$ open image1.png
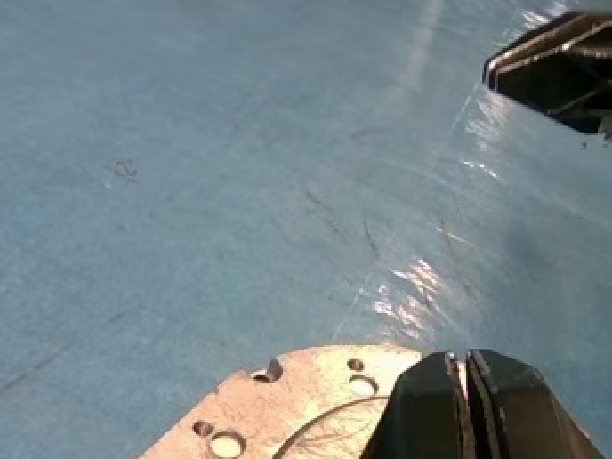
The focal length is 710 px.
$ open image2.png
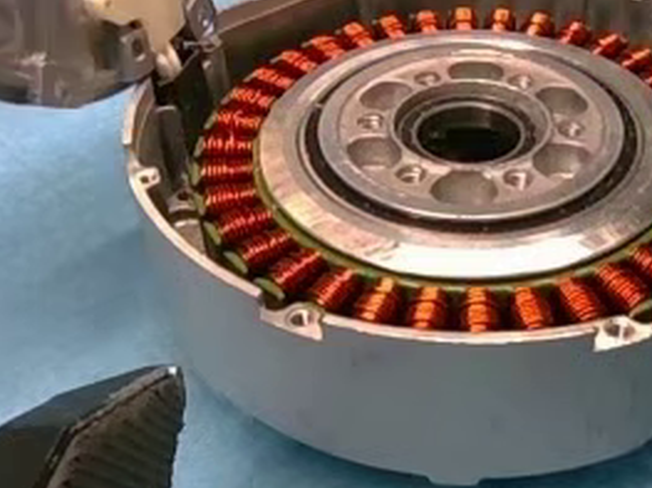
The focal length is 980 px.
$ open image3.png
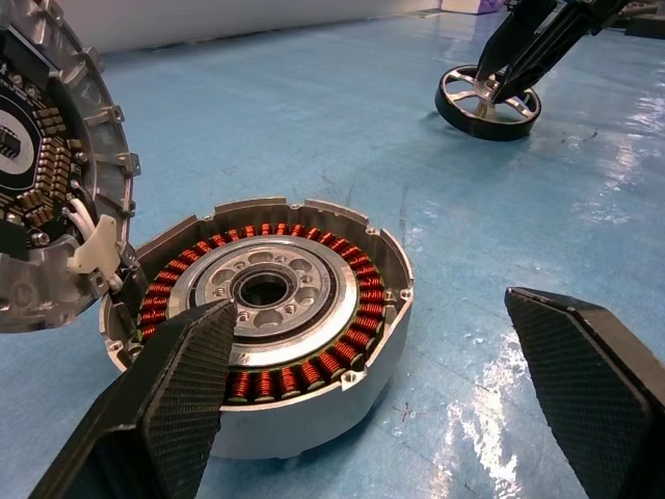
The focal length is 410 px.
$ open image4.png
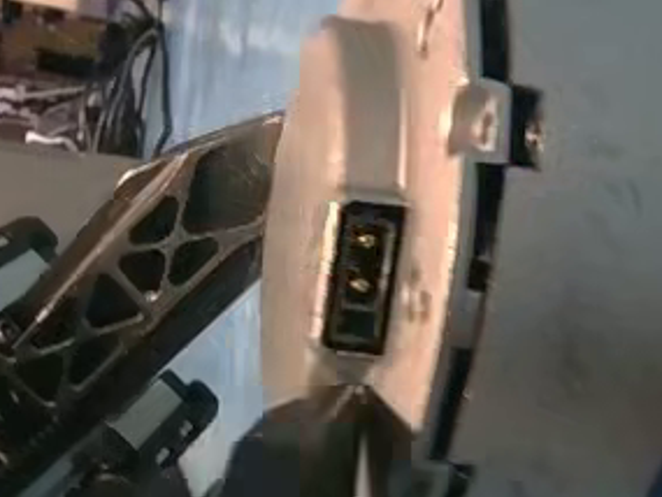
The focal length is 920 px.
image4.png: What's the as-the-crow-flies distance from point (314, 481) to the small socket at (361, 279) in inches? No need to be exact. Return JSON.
{"result_in": 1}
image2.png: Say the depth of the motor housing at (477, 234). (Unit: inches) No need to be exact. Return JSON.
{"result_in": 5}
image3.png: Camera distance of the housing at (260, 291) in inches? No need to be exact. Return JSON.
{"result_in": 5}
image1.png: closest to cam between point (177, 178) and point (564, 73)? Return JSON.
{"result": "point (564, 73)"}
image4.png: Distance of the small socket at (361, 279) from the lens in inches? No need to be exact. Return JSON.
{"result_in": 4}
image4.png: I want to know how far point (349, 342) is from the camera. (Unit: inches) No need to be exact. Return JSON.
{"result_in": 4}
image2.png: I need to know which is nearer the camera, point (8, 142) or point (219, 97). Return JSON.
{"result": "point (219, 97)"}
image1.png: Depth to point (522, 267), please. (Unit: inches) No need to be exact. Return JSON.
{"result_in": 10}
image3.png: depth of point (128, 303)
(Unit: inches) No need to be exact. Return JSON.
{"result_in": 5}
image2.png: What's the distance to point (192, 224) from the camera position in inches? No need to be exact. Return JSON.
{"result_in": 5}
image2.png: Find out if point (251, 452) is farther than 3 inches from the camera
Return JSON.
{"result": true}
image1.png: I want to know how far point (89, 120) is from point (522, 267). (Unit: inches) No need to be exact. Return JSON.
{"result_in": 6}
